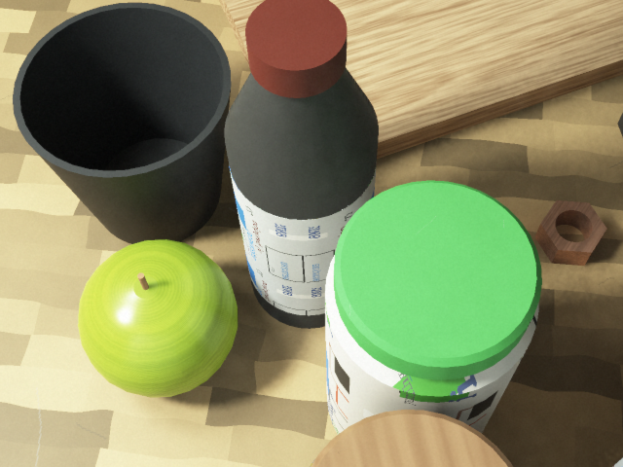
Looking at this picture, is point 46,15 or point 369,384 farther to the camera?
point 46,15

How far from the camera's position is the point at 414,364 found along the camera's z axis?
0.832 feet

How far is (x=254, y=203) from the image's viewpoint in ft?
1.017

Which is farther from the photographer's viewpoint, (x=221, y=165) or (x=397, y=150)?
(x=397, y=150)

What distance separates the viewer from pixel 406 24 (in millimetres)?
459

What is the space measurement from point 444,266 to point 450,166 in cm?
17.6

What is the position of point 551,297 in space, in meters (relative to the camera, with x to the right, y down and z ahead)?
(0.108, 0.029, 0.400)

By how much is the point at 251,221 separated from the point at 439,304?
9.2cm

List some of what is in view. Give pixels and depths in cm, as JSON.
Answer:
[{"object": "bottle", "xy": [298, 154], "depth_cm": 28.3}, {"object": "jar", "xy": [428, 305], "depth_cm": 25.9}]

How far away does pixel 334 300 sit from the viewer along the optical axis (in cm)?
27.9

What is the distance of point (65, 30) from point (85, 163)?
66 millimetres

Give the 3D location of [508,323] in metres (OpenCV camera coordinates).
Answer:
(0.057, 0.026, 0.256)

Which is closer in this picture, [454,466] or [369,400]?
[454,466]

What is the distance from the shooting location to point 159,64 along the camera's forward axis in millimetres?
402

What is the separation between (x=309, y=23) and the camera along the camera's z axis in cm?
26.3

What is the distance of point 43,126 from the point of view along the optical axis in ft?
1.228

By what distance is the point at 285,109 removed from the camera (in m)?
0.273
